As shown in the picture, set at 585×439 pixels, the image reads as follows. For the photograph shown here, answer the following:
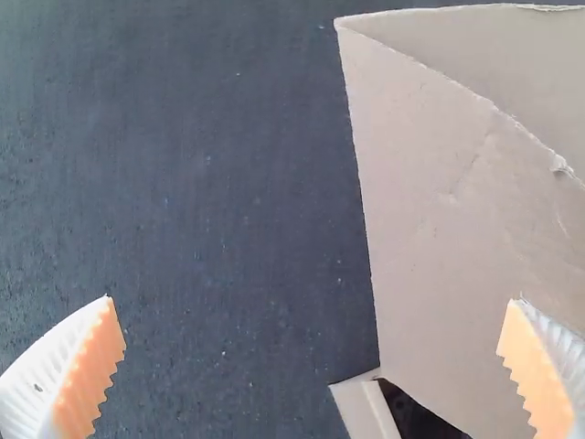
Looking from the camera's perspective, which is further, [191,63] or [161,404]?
[191,63]

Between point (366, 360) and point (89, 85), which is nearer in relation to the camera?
point (366, 360)

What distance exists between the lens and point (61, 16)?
0.327 meters

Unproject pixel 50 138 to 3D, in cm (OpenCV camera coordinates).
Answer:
(-17.6, -6.0, 28.8)

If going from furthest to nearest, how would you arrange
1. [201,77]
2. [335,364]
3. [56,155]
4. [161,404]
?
[201,77] → [56,155] → [335,364] → [161,404]

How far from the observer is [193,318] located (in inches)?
10.35

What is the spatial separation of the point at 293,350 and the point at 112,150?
0.165 m

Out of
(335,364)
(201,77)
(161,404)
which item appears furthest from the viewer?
(201,77)

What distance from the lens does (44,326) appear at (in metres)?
0.247

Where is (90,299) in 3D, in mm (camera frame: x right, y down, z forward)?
(-127, 40, 258)

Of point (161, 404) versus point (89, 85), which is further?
point (89, 85)

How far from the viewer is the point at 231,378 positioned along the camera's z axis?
255 mm

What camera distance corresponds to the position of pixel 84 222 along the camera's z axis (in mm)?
272

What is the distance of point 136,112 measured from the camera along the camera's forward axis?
0.302 m

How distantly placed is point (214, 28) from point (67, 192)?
157mm

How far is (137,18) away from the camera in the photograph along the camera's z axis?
33.1 centimetres

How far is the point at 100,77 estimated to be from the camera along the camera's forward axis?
0.309 m

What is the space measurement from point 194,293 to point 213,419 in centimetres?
7.0

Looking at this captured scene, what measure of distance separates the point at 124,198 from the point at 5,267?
0.306ft

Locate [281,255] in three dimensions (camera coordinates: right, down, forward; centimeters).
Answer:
(-1.9, 1.5, 28.1)

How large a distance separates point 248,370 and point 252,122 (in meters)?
0.151

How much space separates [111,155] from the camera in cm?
28.9

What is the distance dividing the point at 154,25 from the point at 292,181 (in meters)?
0.167
